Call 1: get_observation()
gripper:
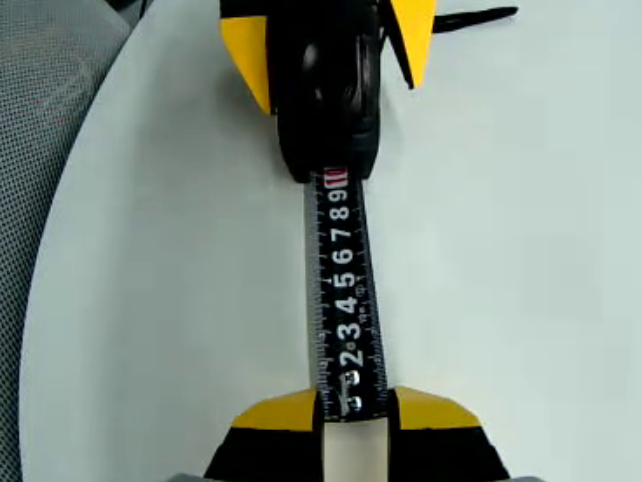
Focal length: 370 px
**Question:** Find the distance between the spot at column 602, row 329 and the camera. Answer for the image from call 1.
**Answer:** 0.124 m.

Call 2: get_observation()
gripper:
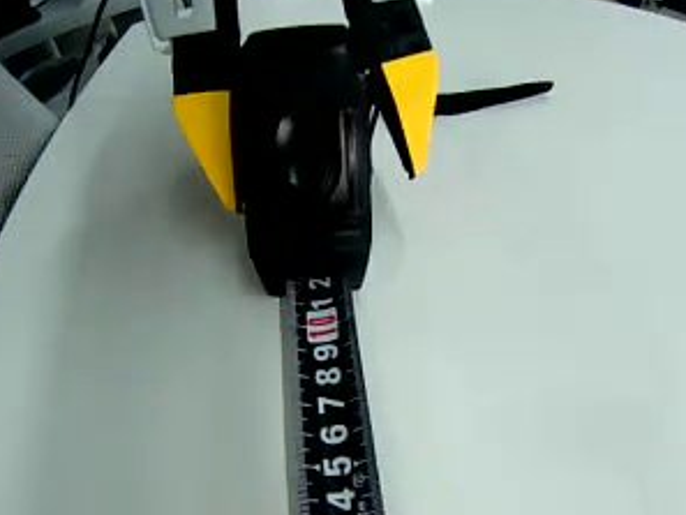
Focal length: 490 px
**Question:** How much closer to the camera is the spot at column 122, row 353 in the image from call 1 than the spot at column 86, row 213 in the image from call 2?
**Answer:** 0.094 m.

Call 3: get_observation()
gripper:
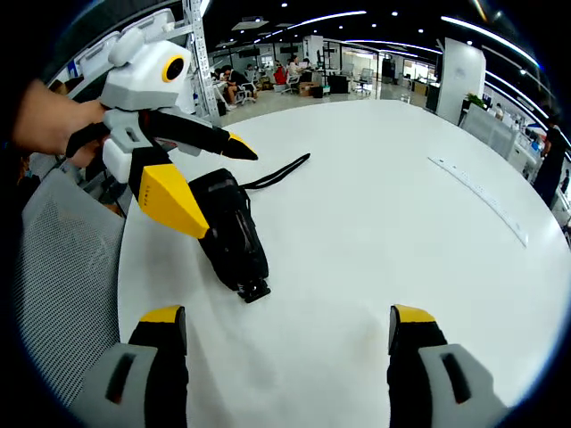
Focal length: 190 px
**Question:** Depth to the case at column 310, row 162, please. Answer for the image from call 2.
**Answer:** 0.152 m.

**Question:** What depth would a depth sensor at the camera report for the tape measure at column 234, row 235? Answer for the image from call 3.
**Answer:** 0.132 m.

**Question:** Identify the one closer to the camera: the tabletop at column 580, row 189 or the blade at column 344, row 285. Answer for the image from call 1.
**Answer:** The blade.

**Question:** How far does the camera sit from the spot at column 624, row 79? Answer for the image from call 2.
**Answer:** 0.338 m.

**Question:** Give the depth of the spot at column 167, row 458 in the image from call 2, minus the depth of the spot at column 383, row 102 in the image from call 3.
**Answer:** -0.512 m.

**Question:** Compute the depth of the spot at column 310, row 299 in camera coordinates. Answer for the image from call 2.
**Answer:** 0.170 m.

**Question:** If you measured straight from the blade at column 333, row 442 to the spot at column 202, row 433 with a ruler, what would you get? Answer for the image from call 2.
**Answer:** 0.047 m.

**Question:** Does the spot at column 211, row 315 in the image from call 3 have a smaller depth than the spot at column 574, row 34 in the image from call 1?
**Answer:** Yes.

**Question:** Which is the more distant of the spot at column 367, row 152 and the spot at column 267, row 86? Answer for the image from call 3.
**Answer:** The spot at column 267, row 86.

